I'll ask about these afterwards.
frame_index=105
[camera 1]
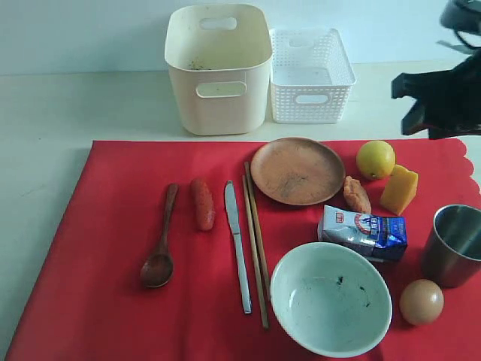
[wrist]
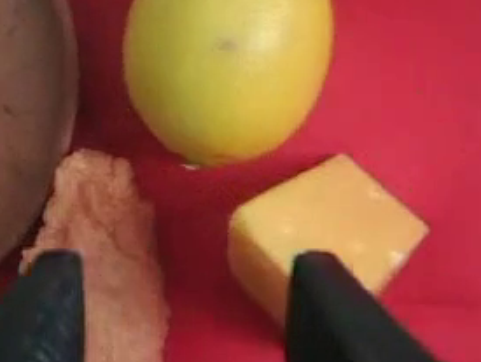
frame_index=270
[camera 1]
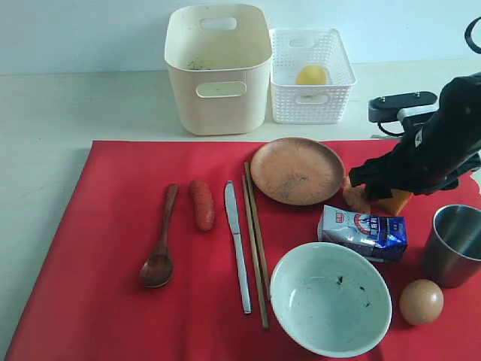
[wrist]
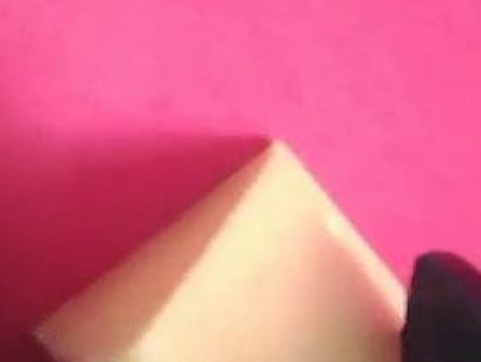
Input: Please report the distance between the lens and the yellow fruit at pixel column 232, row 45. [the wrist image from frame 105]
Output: ~20.9 cm
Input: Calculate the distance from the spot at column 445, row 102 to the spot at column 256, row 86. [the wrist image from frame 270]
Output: ~3.0 cm
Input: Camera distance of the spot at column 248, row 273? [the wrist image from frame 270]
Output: ~11.1 cm
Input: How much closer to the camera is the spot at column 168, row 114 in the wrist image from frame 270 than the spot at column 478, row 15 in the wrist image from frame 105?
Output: 11.5 cm
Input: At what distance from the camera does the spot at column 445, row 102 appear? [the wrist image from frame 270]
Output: ~13.7 cm
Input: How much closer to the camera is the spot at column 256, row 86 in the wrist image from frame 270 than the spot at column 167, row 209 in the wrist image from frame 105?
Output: 13.0 cm
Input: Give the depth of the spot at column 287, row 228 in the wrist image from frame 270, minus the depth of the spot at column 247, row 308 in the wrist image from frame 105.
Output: -14.1 cm
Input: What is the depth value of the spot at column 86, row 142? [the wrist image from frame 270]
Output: ~13.3 cm
